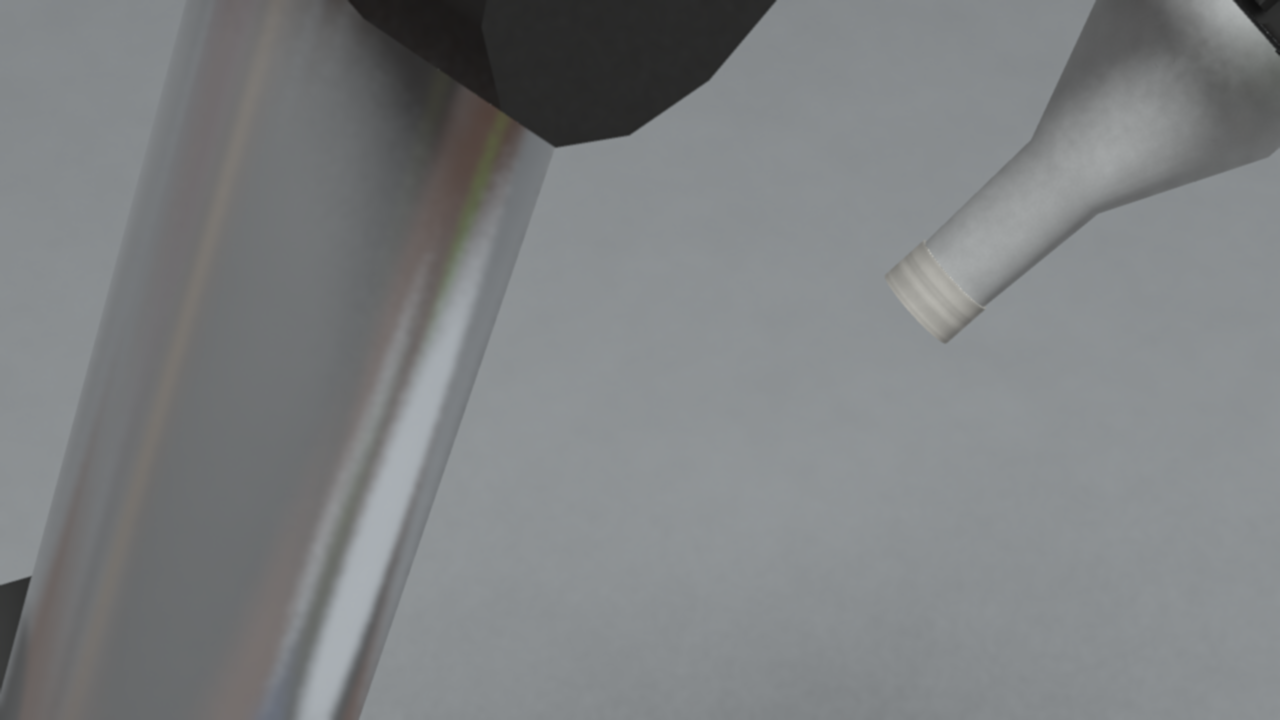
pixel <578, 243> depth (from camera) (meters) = 2.2
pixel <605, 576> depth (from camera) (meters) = 2.0
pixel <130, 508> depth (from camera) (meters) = 0.6
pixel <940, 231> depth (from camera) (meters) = 0.9
